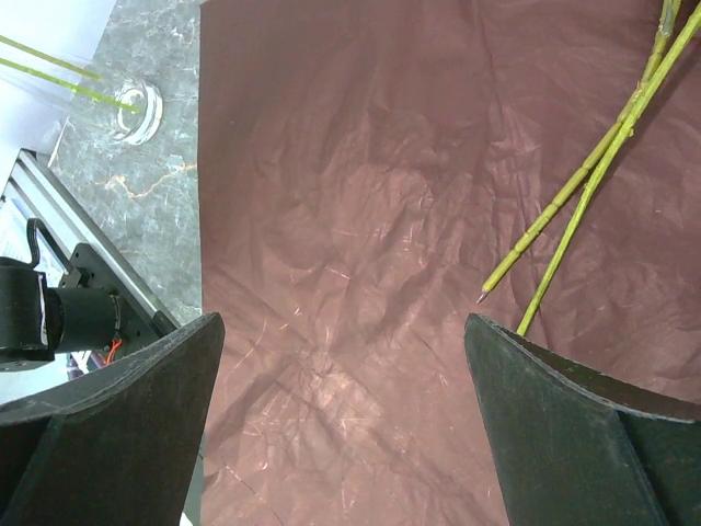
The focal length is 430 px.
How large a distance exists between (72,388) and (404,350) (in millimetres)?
231

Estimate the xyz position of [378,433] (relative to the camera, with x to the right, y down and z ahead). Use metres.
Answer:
(0.021, 0.117, 0.296)

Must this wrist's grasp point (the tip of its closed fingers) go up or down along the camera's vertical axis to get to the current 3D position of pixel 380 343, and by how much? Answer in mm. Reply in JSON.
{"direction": "down", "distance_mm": 35}

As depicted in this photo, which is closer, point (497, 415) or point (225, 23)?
point (497, 415)

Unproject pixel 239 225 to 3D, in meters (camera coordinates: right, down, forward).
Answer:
(-0.093, -0.033, 0.366)

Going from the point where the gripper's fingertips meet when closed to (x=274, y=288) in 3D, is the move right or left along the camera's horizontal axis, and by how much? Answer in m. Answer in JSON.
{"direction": "left", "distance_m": 0.058}

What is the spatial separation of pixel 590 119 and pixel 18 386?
26.51 inches

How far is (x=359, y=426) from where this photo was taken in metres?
0.302

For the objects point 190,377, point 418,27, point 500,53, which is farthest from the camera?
point 418,27

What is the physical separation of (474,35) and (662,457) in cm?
29.1

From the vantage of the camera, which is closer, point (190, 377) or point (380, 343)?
point (190, 377)

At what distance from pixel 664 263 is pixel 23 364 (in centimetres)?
46.1

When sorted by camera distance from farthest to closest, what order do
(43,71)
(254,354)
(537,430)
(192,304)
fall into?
1. (43,71)
2. (192,304)
3. (254,354)
4. (537,430)

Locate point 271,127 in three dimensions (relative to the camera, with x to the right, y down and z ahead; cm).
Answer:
(-6.5, -11.4, 35.8)

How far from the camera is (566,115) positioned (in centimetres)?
25.3

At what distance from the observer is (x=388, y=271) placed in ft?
0.995

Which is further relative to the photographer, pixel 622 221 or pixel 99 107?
pixel 99 107

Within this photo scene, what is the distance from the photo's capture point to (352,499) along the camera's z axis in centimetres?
29.6

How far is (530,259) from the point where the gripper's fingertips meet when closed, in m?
0.158

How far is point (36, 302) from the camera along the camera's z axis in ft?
1.146

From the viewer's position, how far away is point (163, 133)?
43.5cm

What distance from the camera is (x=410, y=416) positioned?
0.288 metres

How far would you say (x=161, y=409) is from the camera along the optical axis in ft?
0.329

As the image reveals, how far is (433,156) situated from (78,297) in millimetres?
345

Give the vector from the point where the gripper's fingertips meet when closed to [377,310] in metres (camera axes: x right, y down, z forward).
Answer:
(0.022, 0.012, 0.157)

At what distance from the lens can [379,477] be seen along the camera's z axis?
0.955 feet

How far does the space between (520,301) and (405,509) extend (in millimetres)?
155
